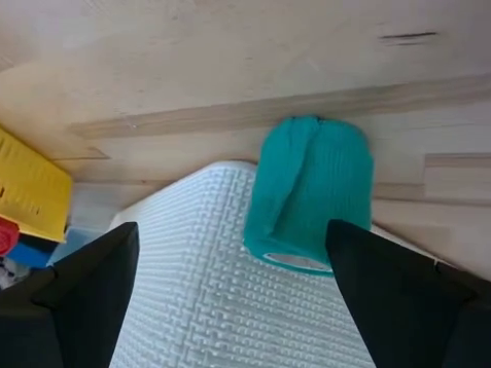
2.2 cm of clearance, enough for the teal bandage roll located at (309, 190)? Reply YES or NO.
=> NO
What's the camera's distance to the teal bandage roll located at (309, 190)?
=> The z-distance from the camera to the teal bandage roll located at (309, 190) is 12.3 cm.
